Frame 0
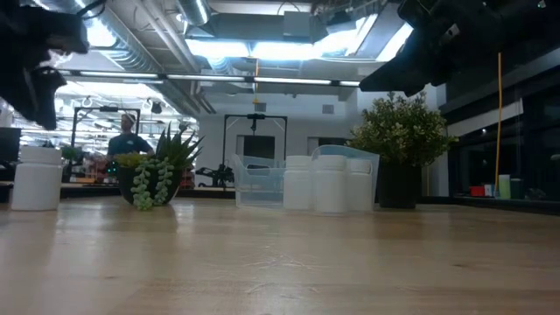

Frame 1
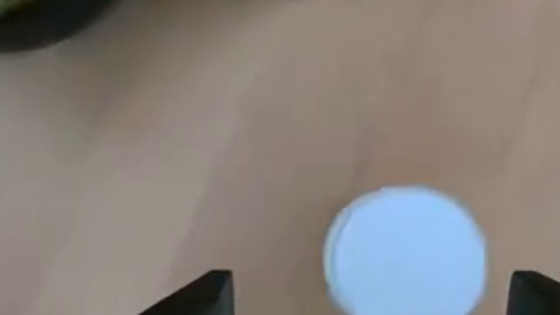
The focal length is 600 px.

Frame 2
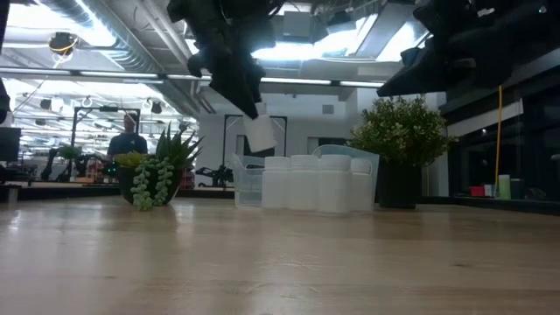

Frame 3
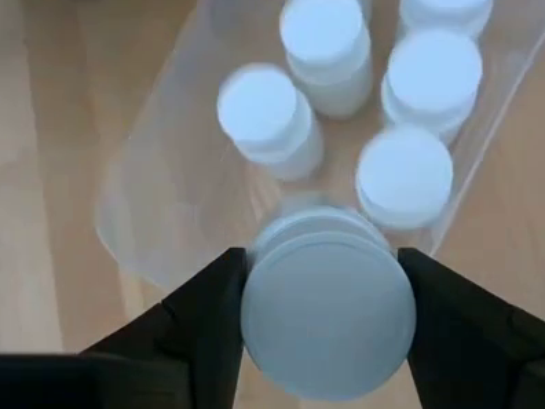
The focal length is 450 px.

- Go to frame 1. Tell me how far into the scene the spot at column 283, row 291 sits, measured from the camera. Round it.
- Depth: 8 in.
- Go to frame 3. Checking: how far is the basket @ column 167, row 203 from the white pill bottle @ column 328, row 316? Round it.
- I'd say 8 in.
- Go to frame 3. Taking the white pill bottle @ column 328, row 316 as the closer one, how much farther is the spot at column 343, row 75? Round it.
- Looks like 5 in.
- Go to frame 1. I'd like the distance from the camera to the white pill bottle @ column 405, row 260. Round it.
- 5 in.
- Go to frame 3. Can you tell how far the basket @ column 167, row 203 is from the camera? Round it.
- Approximately 11 in.
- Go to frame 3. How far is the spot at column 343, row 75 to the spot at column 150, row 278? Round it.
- About 6 in apart.
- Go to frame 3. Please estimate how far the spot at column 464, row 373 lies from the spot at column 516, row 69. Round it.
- Best guess: 8 in.
